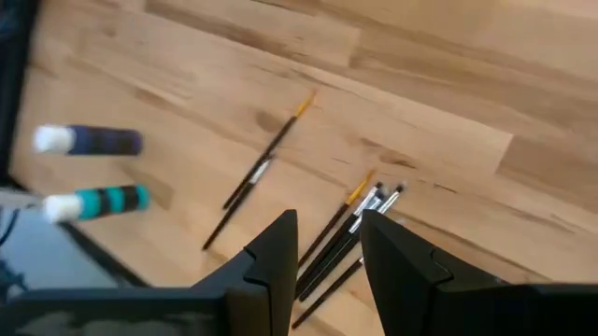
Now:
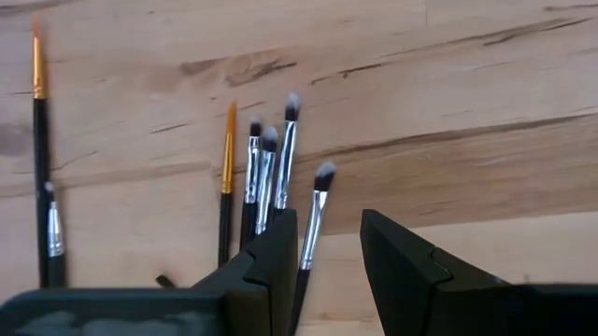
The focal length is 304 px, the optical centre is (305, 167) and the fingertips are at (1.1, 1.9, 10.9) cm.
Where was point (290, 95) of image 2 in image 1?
[404, 180]
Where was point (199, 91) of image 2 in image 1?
[364, 153]
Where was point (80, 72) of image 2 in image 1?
[321, 116]
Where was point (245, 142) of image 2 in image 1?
[370, 187]
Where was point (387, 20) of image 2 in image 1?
[472, 175]
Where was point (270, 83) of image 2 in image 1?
[398, 169]
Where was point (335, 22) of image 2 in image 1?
[445, 161]
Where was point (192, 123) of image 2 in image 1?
[352, 165]
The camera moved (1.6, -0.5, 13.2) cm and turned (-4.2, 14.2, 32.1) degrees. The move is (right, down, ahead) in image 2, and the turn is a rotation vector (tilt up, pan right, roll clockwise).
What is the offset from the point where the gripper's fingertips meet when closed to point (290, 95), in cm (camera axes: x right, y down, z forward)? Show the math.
In image 1: (404, 180)
Lens distortion: small
Corrected for the turn = (404, 180) rotated by (4.2, -14.2, -32.1) degrees = (316, 126)
Shift in y = 126 - 95 = 31 px
Pixels from centre = 126 - 167 = -41 px
Depth = (focal length * move down - pixels from centre * move ahead) / shift = (304 * (-0.5) - (-41) * 13.2) / 31 = (-152 - (-541.2)) / 31 = 389.2 / 31 = 12.6 cm
Right of the camera = (x - centre x) * depth / focal length = (290 - 305) * 12.6 / 304 = -0.6 cm
Down from the camera = (y - centre y) * depth / focal length = (95 - 167) * 12.6 / 304 = -3.0 cm
Offset = (right, down, depth) - fingertips = (-0.6, -3.0, 12.6) - (1.1, 1.9, 10.9) = (-1.7, -4.9, 1.7) cm
Between the fingers? no
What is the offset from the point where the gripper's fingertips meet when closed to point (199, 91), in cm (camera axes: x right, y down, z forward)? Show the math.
In image 1: (364, 153)
Lens distortion: small
Corrected for the turn = (364, 153) rotated by (4.2, -14.2, -32.1) degrees = (269, 123)
Shift in x = 269 - 199 = 70 px
Pixels from centre = 269 - 305 = -36 px
Depth = (focal length * move right - pixels from centre * move ahead) / shift = (304 * 1.6 - (-36) * 13.2) / 70 = (486.4 - (-475.2)) / 70 = 961.6 / 70 = 13.7 cm
Right of the camera = (x - centre x) * depth / focal length = (199 - 305) * 13.7 / 304 = -4.8 cm
Down from the camera = (y - centre y) * depth / focal length = (91 - 167) * 13.7 / 304 = -3.4 cm
Offset = (right, down, depth) - fingertips = (-4.8, -3.4, 13.7) - (1.1, 1.9, 10.9) = (-5.9, -5.3, 2.8) cm
Between the fingers? no
